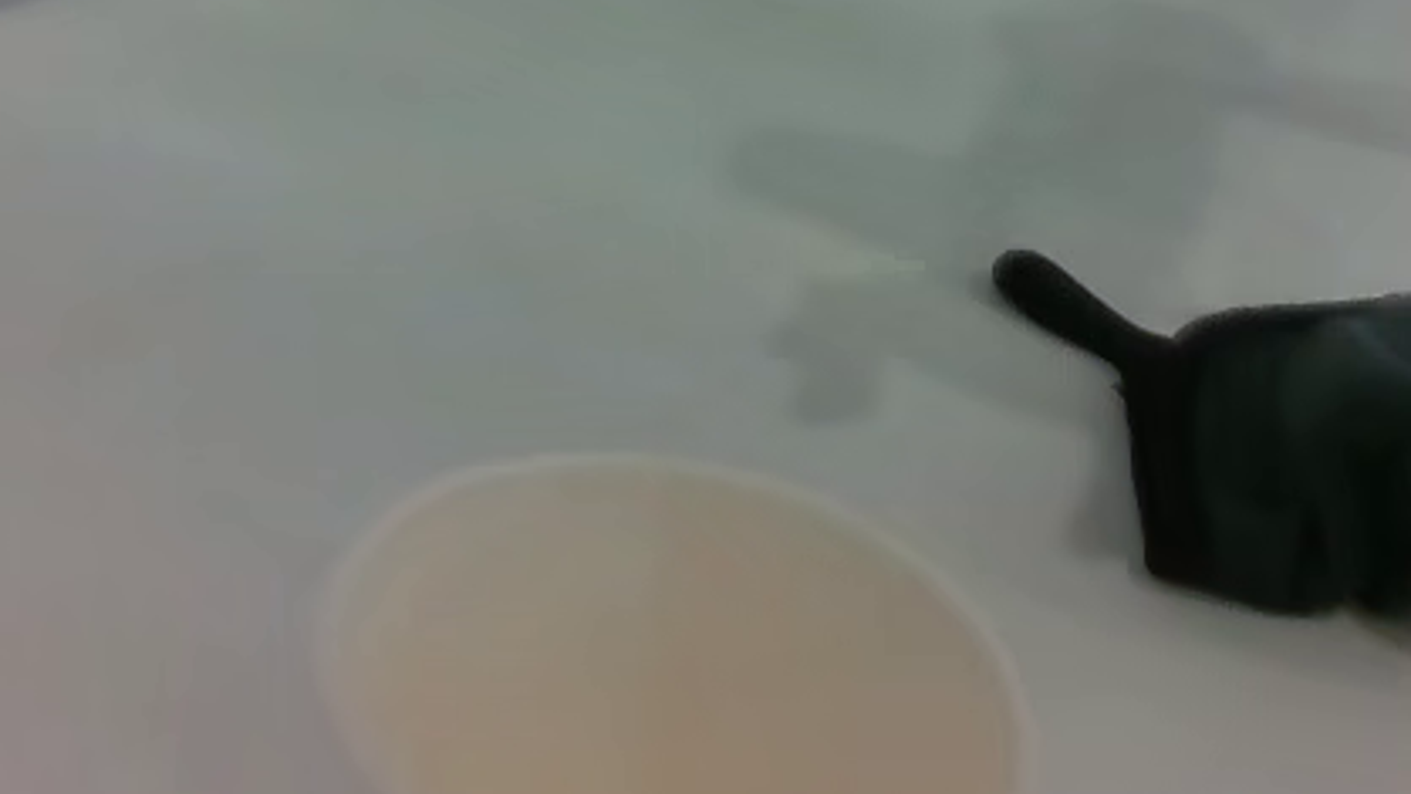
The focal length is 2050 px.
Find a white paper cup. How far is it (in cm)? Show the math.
Position in the image: (676, 697)
Edges: (318, 677), (1010, 677)
Span in the image = 1010 - 318 = 692 px
Actual span ≈ 11.5 cm
Depth = focal length × actual span / span in the image = 2050 × 11.5 / 692 = 34.1 cm
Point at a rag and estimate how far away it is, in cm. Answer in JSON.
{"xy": [1335, 461], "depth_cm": 37.3}
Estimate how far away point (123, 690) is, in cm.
31.9
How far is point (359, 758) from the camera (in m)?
0.310
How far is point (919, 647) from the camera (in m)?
0.352
